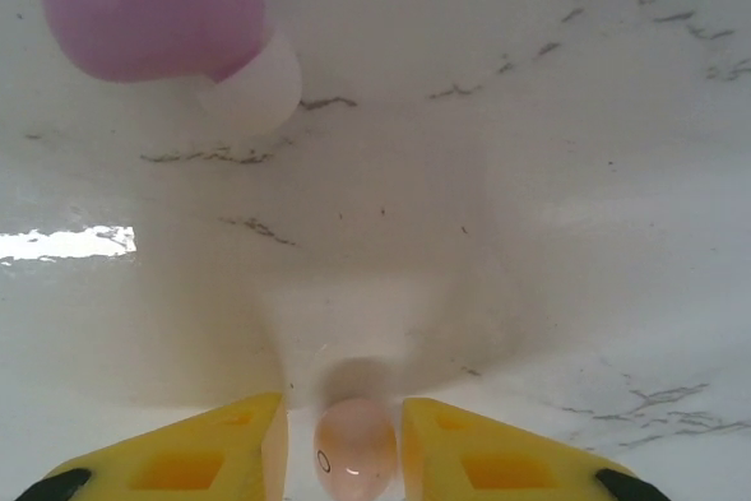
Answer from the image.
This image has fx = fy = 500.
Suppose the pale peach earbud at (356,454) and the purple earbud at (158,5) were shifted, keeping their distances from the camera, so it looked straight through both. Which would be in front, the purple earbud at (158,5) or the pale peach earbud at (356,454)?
the purple earbud

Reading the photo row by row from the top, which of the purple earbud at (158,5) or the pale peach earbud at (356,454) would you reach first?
the purple earbud

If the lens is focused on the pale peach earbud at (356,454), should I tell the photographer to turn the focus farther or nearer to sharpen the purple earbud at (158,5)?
nearer

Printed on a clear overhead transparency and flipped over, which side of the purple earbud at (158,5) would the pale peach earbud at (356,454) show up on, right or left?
left

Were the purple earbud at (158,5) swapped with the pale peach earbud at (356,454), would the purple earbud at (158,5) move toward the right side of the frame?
yes

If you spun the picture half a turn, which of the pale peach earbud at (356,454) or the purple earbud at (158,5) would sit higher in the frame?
the pale peach earbud

